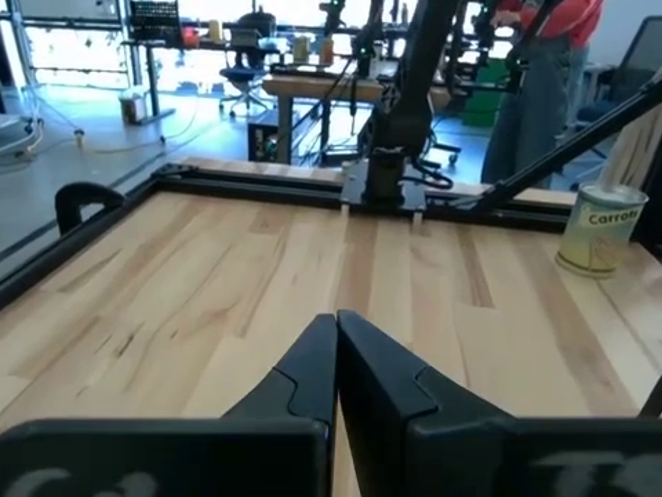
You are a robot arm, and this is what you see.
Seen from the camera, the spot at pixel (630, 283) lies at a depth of 554 millimetres.
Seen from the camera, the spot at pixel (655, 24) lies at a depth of 3118 millimetres.
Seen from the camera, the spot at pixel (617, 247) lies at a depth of 543 millimetres.
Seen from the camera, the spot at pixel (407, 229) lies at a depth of 646 millimetres.
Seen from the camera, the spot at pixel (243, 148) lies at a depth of 3639 millimetres.
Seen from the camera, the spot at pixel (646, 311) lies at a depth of 505 millimetres.
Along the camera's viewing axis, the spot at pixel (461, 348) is 426 millimetres out.
